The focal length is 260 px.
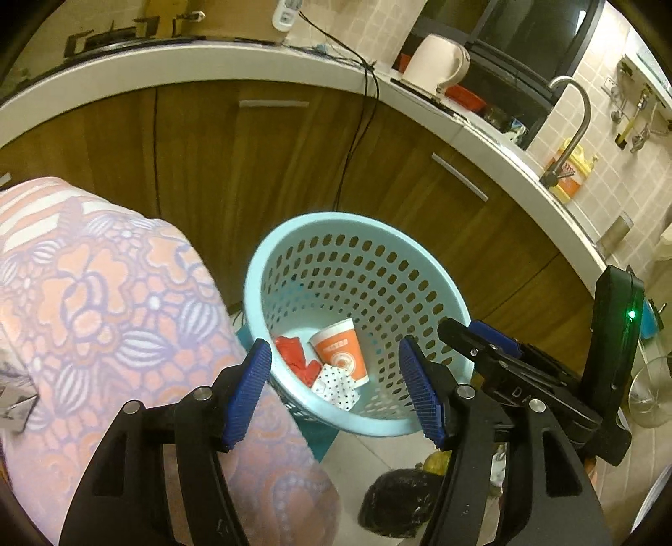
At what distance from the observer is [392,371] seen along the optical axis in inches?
15.02

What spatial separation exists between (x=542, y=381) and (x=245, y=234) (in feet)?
1.986

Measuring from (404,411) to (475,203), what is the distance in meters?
0.397

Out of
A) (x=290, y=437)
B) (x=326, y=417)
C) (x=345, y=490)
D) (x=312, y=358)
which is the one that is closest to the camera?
(x=290, y=437)

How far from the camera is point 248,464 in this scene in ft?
0.327

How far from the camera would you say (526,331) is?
444mm

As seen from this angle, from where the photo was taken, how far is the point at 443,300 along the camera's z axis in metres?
0.328

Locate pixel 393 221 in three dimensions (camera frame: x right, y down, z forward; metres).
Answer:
(0.136, -0.133, 0.588)

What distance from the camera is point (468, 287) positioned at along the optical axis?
514 millimetres

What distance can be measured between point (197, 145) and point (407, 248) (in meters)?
0.353

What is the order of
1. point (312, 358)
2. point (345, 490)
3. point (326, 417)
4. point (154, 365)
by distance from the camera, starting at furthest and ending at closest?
point (345, 490), point (312, 358), point (326, 417), point (154, 365)

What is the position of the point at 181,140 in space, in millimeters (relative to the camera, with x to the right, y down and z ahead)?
(-225, -203, 289)

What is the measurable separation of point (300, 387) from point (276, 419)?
0.157 ft

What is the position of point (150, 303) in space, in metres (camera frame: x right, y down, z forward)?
(-0.111, 0.015, 0.125)

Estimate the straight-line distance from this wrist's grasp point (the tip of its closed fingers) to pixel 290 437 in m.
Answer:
0.064

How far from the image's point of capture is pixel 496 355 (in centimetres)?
13.0

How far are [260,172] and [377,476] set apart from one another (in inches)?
37.72

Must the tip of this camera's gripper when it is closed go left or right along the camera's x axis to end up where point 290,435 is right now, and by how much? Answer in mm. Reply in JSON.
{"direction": "left", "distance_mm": 27}

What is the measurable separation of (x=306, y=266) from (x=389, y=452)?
0.784m

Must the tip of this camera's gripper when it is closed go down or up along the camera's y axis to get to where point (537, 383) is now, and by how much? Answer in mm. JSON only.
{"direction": "down", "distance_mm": 20}

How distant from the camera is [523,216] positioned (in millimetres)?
370

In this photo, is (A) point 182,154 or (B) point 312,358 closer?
(A) point 182,154

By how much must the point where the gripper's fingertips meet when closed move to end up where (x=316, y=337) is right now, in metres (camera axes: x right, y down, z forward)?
(-0.033, 0.069, 0.312)

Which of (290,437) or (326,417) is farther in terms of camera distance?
(326,417)

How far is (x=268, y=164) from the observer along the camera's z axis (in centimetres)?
46.2

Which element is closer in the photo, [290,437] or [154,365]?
[154,365]

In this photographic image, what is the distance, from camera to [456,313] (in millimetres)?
306
